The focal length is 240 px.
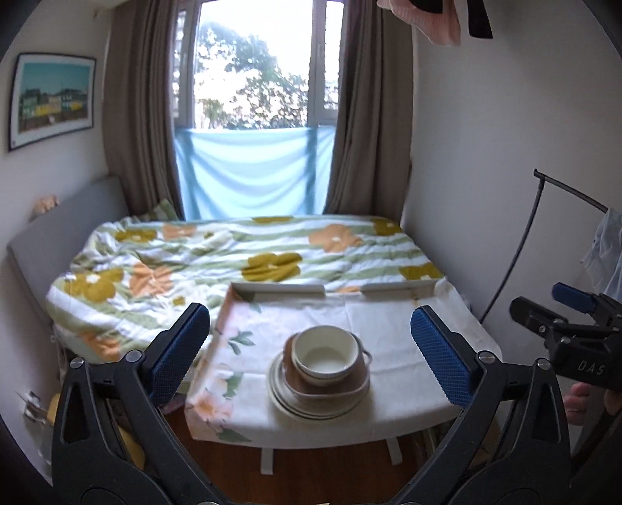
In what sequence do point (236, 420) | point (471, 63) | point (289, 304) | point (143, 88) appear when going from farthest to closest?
1. point (143, 88)
2. point (471, 63)
3. point (289, 304)
4. point (236, 420)

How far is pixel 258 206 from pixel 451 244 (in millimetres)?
1312

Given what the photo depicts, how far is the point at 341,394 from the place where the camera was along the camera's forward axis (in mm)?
320

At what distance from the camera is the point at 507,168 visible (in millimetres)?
691

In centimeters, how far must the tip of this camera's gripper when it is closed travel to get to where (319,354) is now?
33.2

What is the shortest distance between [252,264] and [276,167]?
0.849m

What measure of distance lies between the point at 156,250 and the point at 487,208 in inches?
61.76

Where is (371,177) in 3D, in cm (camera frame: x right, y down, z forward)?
(40.3, -41.9, 157.2)

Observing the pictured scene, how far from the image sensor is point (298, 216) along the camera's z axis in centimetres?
148.8

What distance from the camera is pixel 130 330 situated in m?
0.641

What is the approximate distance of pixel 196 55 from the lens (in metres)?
1.192

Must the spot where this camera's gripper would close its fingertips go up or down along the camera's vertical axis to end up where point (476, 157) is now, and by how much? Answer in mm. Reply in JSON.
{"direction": "up", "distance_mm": 409}

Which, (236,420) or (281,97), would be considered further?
(281,97)

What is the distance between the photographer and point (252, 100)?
1439mm

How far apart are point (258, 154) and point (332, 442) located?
163.9cm

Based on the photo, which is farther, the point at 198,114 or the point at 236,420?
the point at 198,114

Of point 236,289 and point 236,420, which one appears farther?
point 236,289

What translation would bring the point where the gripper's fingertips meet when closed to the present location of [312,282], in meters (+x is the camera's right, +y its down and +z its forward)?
(0.001, 0.141, 0.827)

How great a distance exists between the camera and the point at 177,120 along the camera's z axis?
1368mm

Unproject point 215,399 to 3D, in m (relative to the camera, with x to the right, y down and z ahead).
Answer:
(-0.183, 0.303, 0.350)

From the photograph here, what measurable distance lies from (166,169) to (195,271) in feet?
2.991

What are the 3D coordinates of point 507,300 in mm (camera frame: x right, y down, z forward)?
(784, 251, 701)

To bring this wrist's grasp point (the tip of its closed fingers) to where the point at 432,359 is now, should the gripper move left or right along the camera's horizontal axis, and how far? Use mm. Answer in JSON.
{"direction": "right", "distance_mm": 56}

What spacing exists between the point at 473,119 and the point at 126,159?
209.9cm

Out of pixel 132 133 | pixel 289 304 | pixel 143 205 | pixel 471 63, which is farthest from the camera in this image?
pixel 143 205

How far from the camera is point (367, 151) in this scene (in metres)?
1.489

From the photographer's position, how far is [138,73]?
3.180 feet
